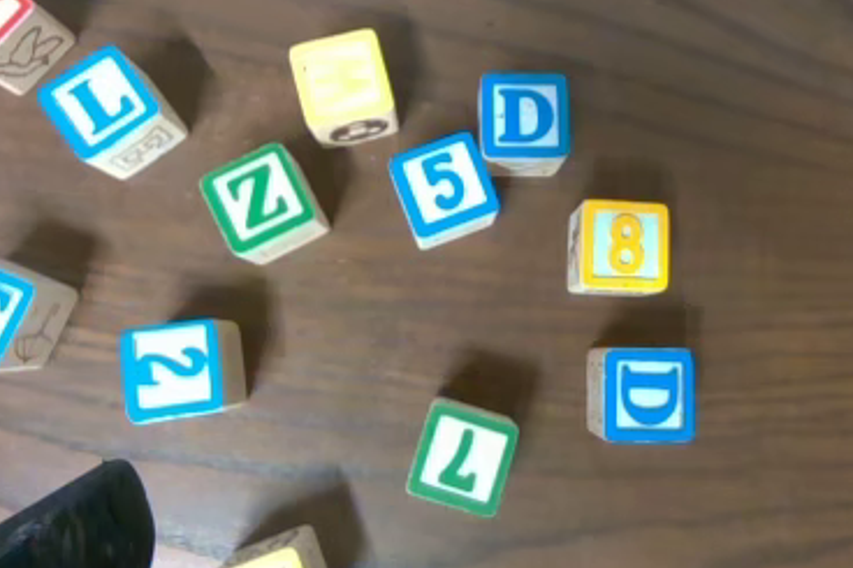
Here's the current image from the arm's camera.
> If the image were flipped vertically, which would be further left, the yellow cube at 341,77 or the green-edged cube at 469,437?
the yellow cube
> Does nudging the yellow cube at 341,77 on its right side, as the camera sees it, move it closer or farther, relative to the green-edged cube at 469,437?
farther
